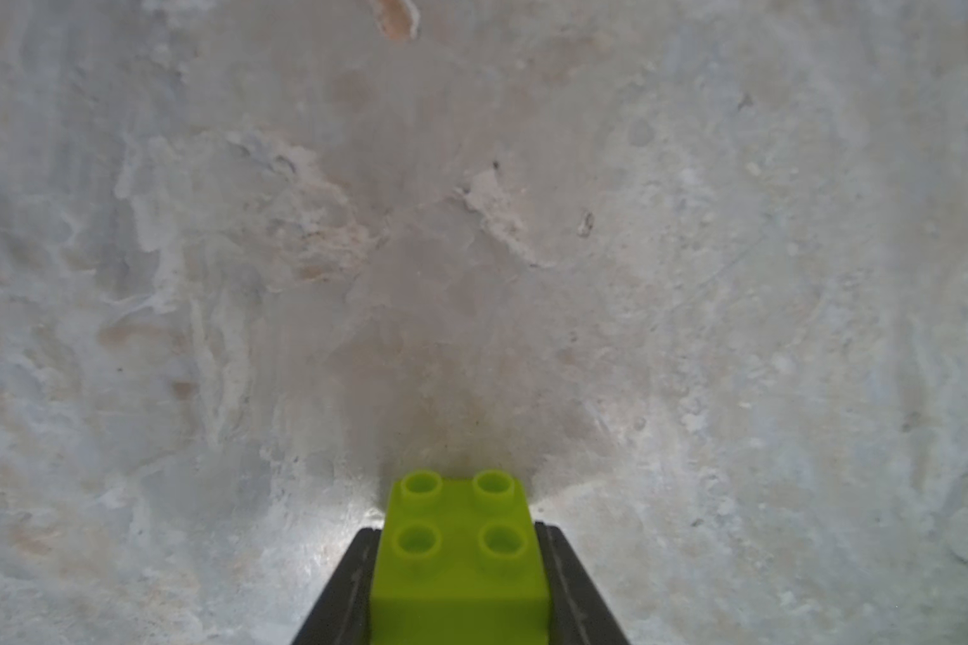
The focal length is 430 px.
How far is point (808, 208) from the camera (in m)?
0.092
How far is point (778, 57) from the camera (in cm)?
8.5
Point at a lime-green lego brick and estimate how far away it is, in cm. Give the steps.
Position in the image: (459, 599)
Opposite edges: (375, 564), (542, 564)
Apparent span = 542 - 375 = 167 px
Actual span ≈ 3.1 cm
Depth = focal length × actual span / apparent span = 430 × 3.1 / 167 = 8.0 cm
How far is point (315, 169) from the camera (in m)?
0.087
